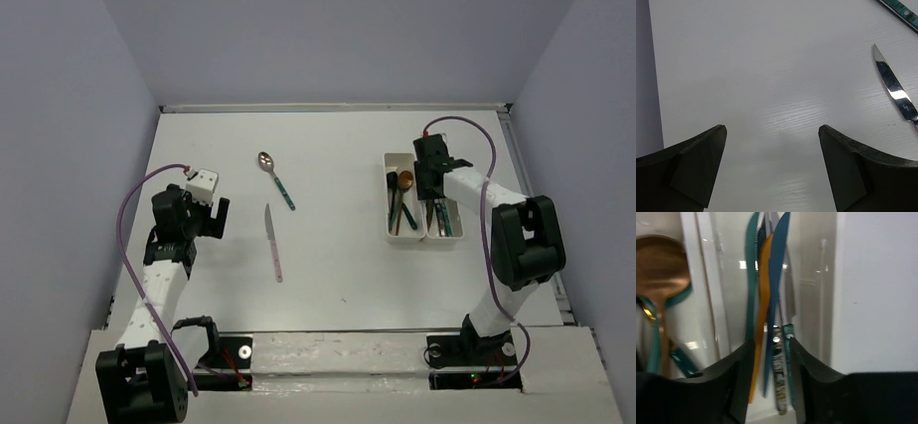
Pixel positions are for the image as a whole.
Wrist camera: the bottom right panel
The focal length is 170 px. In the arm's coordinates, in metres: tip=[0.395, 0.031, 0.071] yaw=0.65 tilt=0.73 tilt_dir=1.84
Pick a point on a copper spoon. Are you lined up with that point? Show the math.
Copper spoon: at (660, 261)
Spot straight below the gripper: (763, 331)
Offset right in the picture ≈ -0.076 m
Offset up in the picture ≈ 0.065 m
Picture right, in the arm's axes = (cos(yaw), sin(yaw)) = (cos(0.65), sin(0.65)) = (0.796, 0.605)
Picture up, in the arm's axes = (-sin(yaw), cos(yaw)) = (-0.605, 0.796)
Move = offset right * picture right + offset up * picture up = -0.076 * (0.796, 0.605) + 0.065 * (-0.605, 0.796) = (-0.100, 0.006) m
New position = tip + move = (0.395, 0.031) + (-0.100, 0.006) = (0.295, 0.037) m
Length of the move = sqrt((-0.100)^2 + 0.006^2) = 0.100 m
Lined up (within 0.02 m)? 0.100 >= 0.02, so no
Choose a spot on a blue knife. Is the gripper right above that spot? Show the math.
Blue knife: at (777, 278)
Spot straight below the gripper: (763, 331)
Offset right in the picture ≈ 0.011 m
Offset up in the picture ≈ 0.053 m
Picture right, in the arm's axes = (cos(yaw), sin(yaw)) = (cos(0.65), sin(0.65)) = (0.796, 0.605)
Picture up, in the arm's axes = (-sin(yaw), cos(yaw)) = (-0.605, 0.796)
Move = offset right * picture right + offset up * picture up = 0.011 * (0.796, 0.605) + 0.053 * (-0.605, 0.796) = (-0.023, 0.049) m
New position = tip + move = (0.395, 0.031) + (-0.023, 0.049) = (0.372, 0.080) m
Length of the move = sqrt((-0.023)^2 + 0.049^2) = 0.054 m
Lined up (within 0.02 m)? 0.054 >= 0.02, so no
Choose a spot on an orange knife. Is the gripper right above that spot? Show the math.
Orange knife: at (761, 291)
Spot straight below the gripper: (763, 331)
Offset right in the picture ≈ -0.001 m
Offset up in the picture ≈ 0.041 m
Picture right, in the arm's axes = (cos(yaw), sin(yaw)) = (cos(0.65), sin(0.65)) = (0.796, 0.605)
Picture up, in the arm's axes = (-sin(yaw), cos(yaw)) = (-0.605, 0.796)
Move = offset right * picture right + offset up * picture up = -0.001 * (0.796, 0.605) + 0.041 * (-0.605, 0.796) = (-0.026, 0.032) m
New position = tip + move = (0.395, 0.031) + (-0.026, 0.032) = (0.369, 0.063) m
Length of the move = sqrt((-0.026)^2 + 0.032^2) = 0.041 m
Lined up (within 0.02 m)? 0.041 >= 0.02, so no
